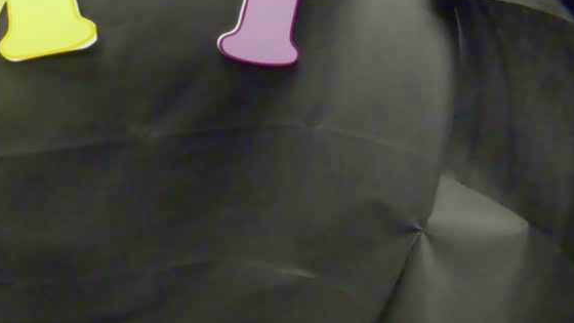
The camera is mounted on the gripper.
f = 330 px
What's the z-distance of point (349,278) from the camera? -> approximately 616 millimetres
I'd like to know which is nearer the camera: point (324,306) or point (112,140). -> point (112,140)
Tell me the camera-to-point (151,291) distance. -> approximately 555 millimetres
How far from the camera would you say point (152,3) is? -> approximately 392 millimetres
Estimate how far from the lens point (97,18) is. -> approximately 369 millimetres
